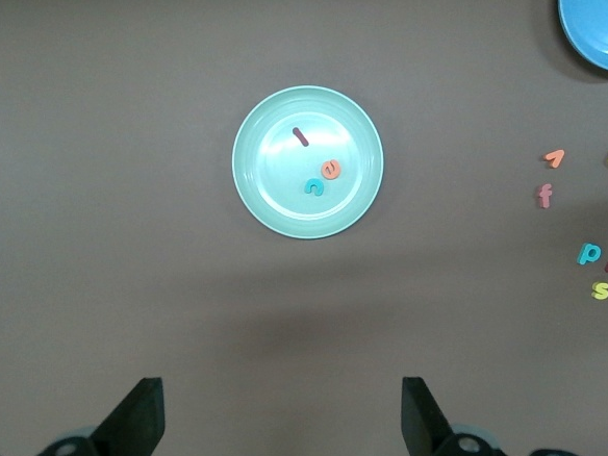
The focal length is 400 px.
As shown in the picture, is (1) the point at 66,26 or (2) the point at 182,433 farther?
(2) the point at 182,433

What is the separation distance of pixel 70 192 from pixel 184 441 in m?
0.399

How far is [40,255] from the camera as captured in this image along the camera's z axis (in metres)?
0.568

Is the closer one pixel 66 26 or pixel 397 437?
pixel 66 26

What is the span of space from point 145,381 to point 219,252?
0.429 m

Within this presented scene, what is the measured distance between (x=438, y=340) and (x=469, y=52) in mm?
402

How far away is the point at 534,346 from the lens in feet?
1.900

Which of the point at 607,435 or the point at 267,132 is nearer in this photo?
the point at 267,132

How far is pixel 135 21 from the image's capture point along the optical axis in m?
0.535

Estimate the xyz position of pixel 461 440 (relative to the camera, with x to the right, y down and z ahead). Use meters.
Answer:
(0.042, 0.057, 0.105)

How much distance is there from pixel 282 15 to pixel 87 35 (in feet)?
0.851

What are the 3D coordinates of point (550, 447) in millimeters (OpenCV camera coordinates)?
(373, 332, 596)

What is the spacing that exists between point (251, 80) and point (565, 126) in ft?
1.424

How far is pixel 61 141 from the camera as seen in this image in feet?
1.808

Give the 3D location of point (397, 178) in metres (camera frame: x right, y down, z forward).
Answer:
(0.128, -0.068, 0.555)

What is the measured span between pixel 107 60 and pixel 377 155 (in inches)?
14.97

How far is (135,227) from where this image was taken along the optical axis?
563mm

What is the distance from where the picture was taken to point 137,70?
54.1 cm

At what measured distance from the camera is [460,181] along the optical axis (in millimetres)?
555

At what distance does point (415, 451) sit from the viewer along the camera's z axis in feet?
0.422

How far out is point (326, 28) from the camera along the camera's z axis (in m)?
0.535
